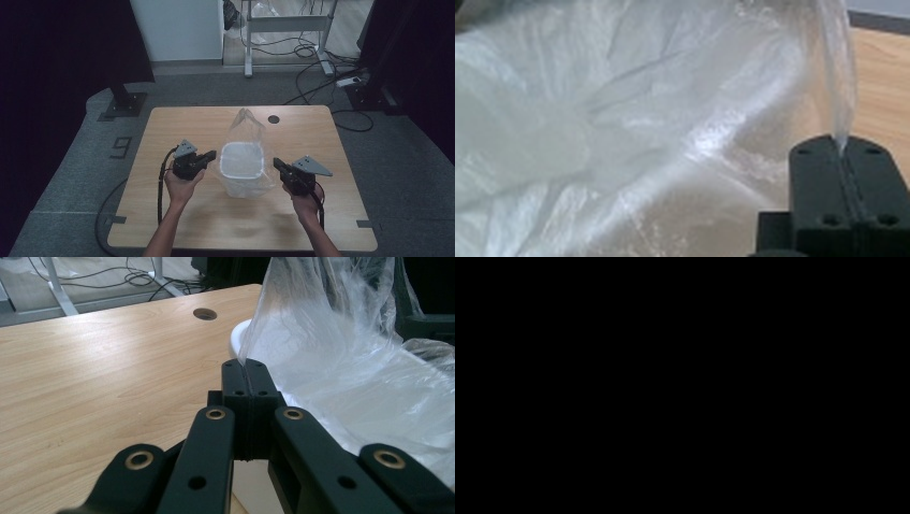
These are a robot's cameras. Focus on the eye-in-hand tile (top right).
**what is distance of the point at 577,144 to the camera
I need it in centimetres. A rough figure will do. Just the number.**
19

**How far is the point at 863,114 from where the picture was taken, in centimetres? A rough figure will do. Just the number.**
40

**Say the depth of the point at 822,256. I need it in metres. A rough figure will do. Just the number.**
0.08

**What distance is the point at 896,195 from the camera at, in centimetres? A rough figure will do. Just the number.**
8

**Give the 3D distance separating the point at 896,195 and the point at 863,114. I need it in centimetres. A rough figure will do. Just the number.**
33

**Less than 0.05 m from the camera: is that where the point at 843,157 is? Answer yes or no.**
no

